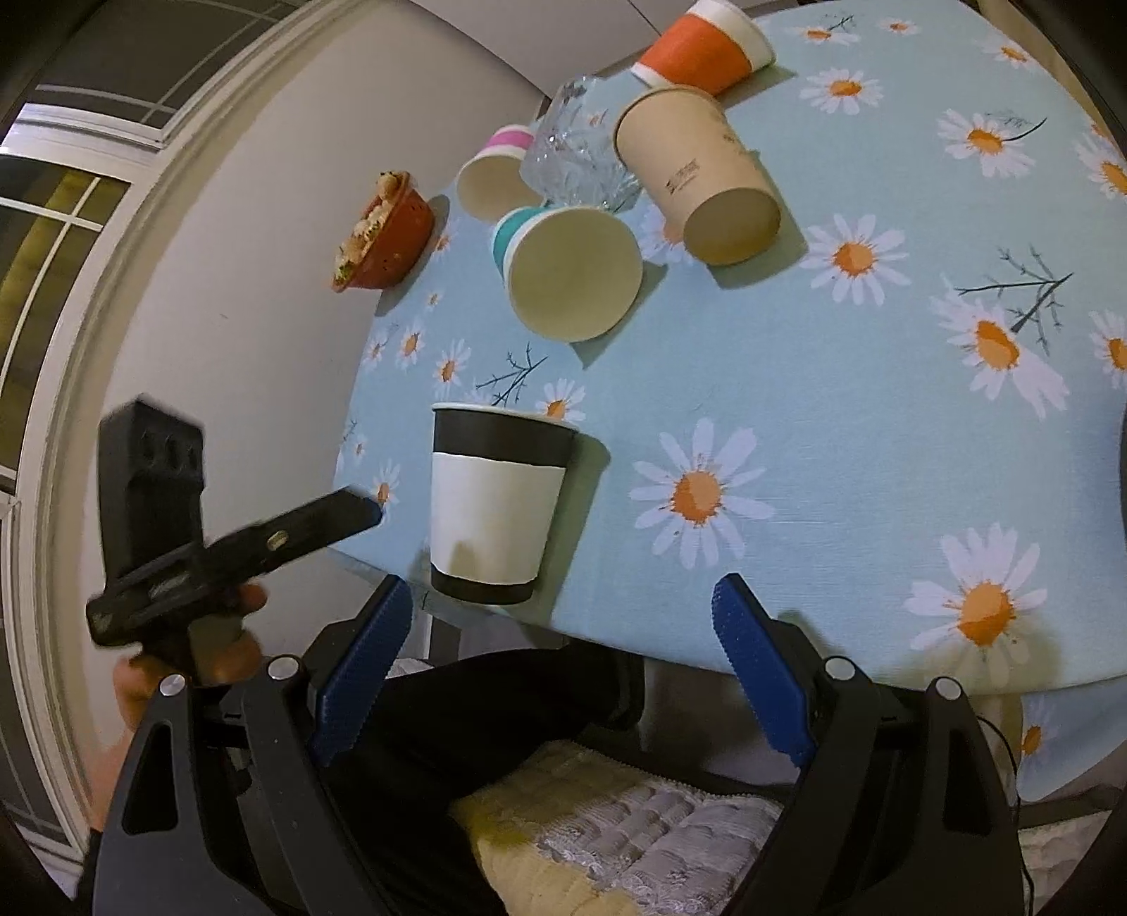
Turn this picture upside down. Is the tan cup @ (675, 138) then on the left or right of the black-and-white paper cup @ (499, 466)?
Left.
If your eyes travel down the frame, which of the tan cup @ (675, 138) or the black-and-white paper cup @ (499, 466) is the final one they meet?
The black-and-white paper cup.
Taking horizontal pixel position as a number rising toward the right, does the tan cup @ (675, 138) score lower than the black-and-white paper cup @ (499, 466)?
No.
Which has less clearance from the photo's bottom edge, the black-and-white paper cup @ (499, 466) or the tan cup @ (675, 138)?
The black-and-white paper cup.
